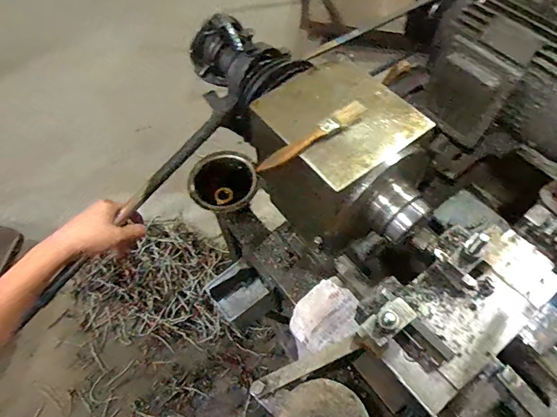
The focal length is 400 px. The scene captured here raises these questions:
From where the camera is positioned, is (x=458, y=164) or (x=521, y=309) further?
(x=458, y=164)

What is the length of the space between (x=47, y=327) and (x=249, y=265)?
1085mm

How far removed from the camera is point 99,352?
4.484ft

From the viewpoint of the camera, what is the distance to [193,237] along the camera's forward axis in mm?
1525

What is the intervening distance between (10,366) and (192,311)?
0.63 metres

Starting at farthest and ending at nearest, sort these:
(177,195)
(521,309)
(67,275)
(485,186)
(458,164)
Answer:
(177,195) → (485,186) → (458,164) → (67,275) → (521,309)

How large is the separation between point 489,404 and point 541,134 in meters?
0.40

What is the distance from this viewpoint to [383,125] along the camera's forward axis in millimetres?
484

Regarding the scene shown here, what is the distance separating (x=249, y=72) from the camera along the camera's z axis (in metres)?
0.60

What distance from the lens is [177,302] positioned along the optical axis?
1397 mm

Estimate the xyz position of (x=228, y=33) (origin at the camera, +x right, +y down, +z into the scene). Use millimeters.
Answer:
(-81, -286, 659)

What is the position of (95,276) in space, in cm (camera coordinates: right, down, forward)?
(-66.4, 24.5, 146.7)

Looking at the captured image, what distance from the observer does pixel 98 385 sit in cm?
133.2

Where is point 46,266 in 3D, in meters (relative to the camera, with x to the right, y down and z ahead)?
(-0.270, 0.067, 0.470)

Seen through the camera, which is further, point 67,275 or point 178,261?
point 178,261

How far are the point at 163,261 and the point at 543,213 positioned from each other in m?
1.15

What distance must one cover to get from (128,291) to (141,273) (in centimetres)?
9.3

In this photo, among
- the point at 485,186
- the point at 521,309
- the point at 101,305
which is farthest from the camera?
the point at 101,305

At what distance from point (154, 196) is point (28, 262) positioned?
110.7 cm

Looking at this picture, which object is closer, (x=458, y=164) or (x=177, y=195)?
(x=458, y=164)

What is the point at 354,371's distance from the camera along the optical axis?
484mm

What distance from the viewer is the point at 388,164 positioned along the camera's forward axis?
0.46 metres

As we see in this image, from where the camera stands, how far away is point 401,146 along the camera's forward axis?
18.59 inches
